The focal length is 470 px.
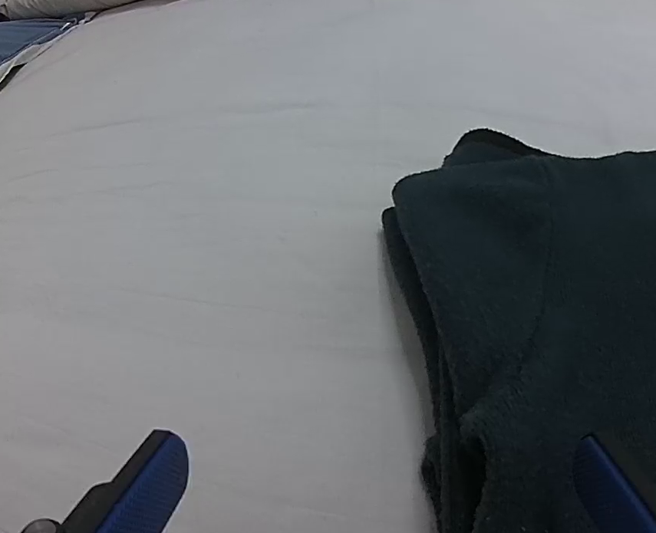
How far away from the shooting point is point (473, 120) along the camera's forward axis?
13.19 inches

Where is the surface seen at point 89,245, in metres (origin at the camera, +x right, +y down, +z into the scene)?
(-0.161, -0.016, 0.289)

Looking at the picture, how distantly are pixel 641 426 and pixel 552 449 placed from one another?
0.138 feet

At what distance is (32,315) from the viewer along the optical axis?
0.254 metres

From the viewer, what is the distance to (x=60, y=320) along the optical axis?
0.811 ft

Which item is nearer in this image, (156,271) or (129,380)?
(129,380)

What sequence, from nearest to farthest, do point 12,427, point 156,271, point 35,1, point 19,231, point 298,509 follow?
point 298,509, point 12,427, point 156,271, point 19,231, point 35,1

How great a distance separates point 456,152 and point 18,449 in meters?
0.315

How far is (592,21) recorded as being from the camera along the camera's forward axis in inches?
20.14

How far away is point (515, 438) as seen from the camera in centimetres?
15.2

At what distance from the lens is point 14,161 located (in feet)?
1.326

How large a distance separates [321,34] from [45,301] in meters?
0.400

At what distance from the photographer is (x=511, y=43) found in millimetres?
445

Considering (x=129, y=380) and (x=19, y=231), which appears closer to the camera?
(x=129, y=380)

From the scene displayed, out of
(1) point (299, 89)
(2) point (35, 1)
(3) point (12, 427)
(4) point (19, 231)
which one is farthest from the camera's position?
(2) point (35, 1)

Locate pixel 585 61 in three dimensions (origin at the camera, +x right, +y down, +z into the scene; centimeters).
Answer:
(26.5, -22.3, 41.2)

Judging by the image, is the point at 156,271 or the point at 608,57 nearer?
the point at 156,271

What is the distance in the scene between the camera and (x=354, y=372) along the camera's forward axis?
0.204 metres

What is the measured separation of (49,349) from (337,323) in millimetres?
166

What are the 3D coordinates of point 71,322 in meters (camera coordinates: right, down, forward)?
(-0.150, 0.030, 0.245)

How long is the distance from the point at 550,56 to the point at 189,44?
423mm

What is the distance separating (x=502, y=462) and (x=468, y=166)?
184 millimetres

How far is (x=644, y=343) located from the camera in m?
0.172
